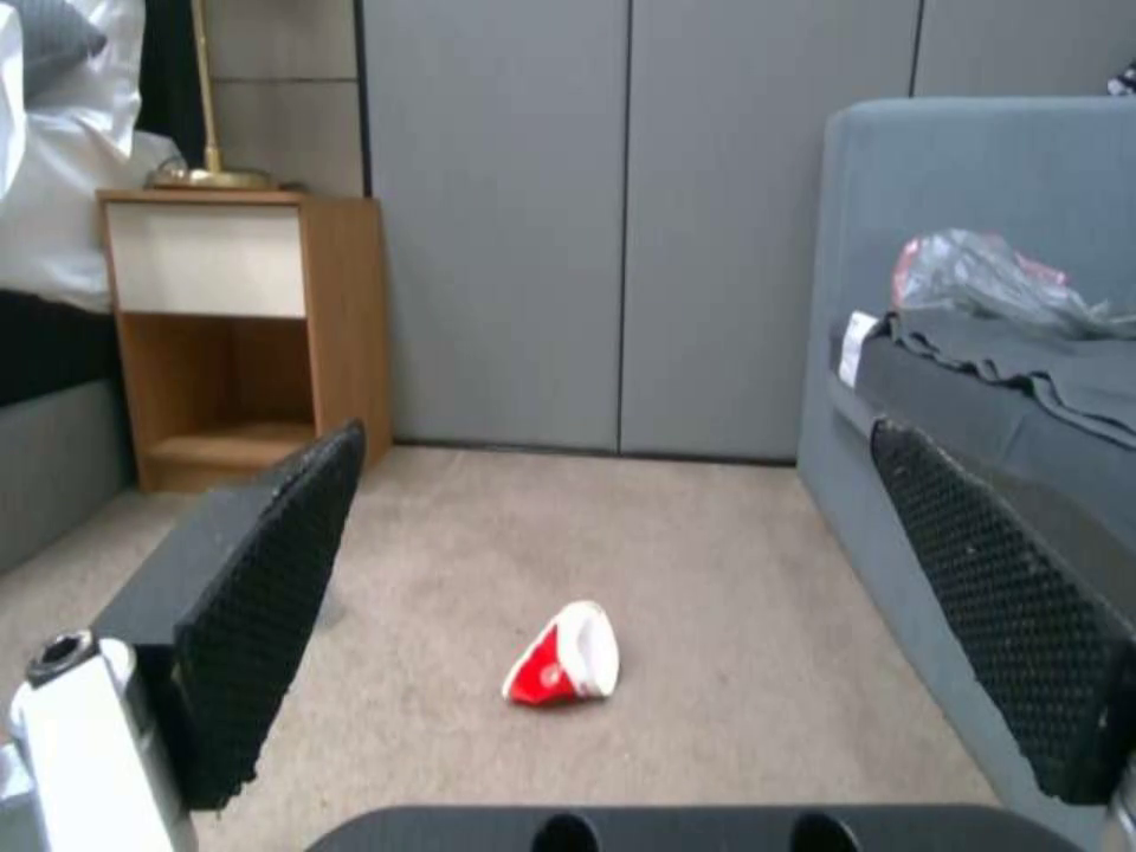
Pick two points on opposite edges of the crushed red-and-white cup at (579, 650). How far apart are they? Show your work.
Physical size ≈ 12.4 cm
Edges: (517, 659), (618, 646)
Size in the image = √((618 - 517)² + (659 - 646)²) = 102 px
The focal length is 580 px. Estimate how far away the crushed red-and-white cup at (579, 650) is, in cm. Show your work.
Distance = focal length × physical size / size in the image = 580 × 12.4 / 102 = 70.5 cm
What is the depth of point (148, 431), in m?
1.09
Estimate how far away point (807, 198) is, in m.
1.16
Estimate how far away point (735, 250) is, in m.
1.20
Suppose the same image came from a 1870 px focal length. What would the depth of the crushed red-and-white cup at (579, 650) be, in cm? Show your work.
Distance = focal length × physical size / size in the image = 1870 × 12.4 / 102 = 227.3 cm
